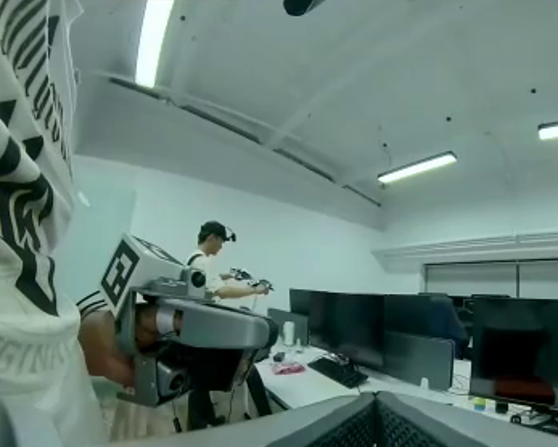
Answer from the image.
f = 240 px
What's the depth to the spot at pixel (330, 177)? Answer: The depth is 4.68 meters.
How far away does the spot at pixel (412, 229) sit from the point where this was shot? Answer: 4.27 meters, roughly.
From the camera's viewpoint, is the spot at pixel (332, 97) closer in than the spot at pixel (415, 79)? Answer: No
Estimate the distance from the camera to the spot at pixel (219, 161). Answer: Roughly 3.80 meters from the viewpoint.
closer one? the spot at pixel (412, 114) / the spot at pixel (309, 169) Answer: The closer one is the spot at pixel (412, 114).
Roughly how far is the spot at pixel (309, 169) from the spot at pixel (415, 79) in the actual scene? Answer: I get 2.47 meters.
Length of the straight line joining the spot at pixel (330, 177) and the spot at pixel (332, 97)? Answer: roughly 2.01 meters
